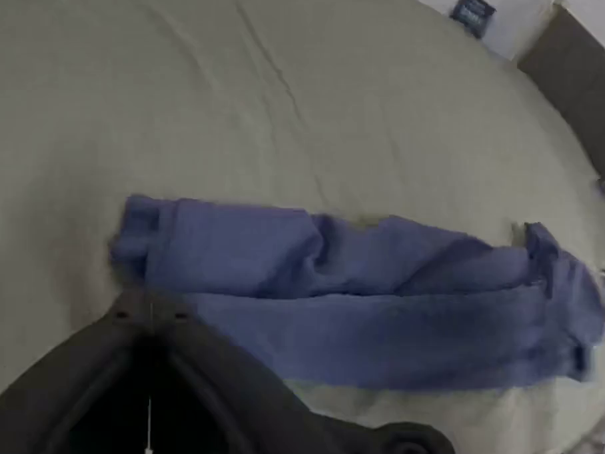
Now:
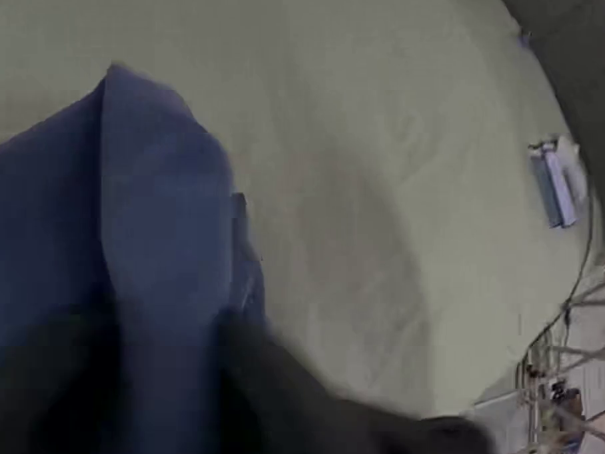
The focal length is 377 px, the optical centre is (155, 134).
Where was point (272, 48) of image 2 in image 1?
[472, 167]
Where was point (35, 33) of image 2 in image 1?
[371, 126]
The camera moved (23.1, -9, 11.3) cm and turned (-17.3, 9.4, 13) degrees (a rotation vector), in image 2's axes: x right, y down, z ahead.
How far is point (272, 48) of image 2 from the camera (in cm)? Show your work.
Same point in image 1: (472, 167)
Lens distortion: too large to triangulate
Depth by eye ≈ 30.5 cm
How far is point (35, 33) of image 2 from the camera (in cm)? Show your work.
Same point in image 1: (371, 126)
Lens distortion: too large to triangulate
Depth by eye ≈ 24.8 cm
